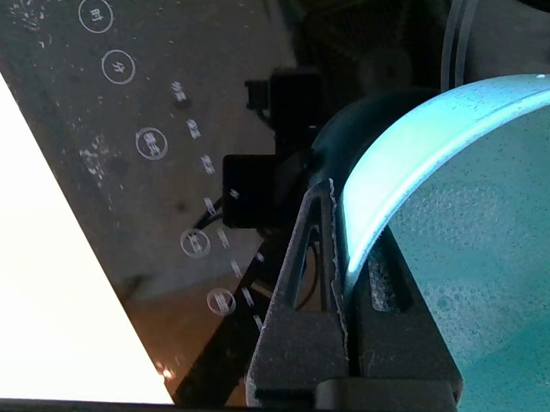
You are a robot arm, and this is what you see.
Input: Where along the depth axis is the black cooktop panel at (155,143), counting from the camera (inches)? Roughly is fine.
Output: 6 in.
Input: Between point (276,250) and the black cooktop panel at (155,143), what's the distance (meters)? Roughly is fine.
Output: 0.07 m.
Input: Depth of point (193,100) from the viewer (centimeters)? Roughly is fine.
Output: 16 cm.
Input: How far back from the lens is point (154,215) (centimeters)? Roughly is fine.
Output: 17 cm.
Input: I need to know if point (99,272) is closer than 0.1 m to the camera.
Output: Nope.
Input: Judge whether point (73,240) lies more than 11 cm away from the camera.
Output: Yep.
